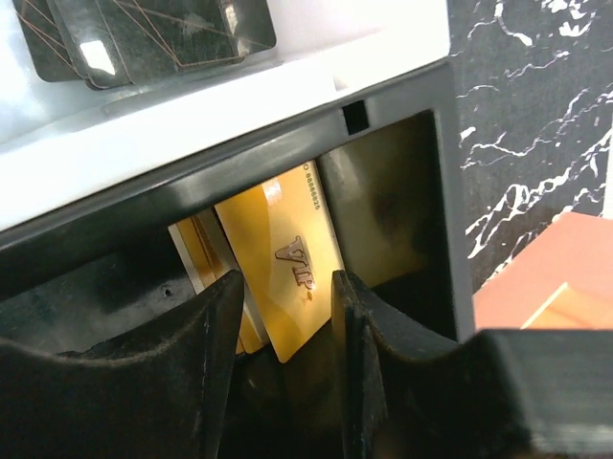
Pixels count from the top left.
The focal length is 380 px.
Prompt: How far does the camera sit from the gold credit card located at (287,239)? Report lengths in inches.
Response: Roughly 6.4 inches.

